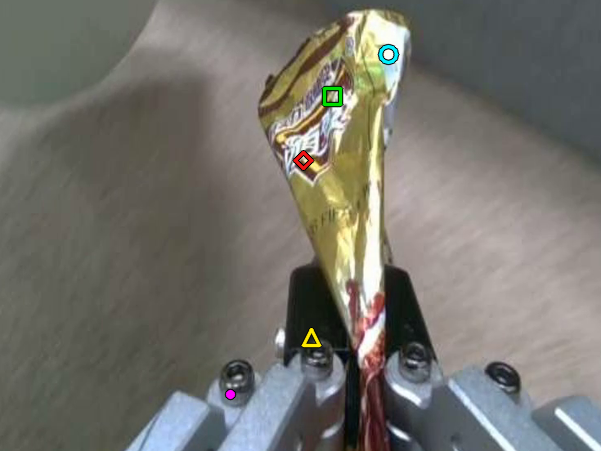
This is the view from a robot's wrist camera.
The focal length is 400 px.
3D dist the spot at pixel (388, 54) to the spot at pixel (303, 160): 0.033 meters
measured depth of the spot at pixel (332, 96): 0.116 meters
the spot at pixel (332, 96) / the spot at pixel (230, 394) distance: 0.067 meters
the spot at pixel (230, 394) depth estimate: 0.088 meters
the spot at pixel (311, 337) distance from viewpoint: 0.105 meters
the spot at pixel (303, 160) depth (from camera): 0.116 meters
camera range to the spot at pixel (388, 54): 0.114 meters
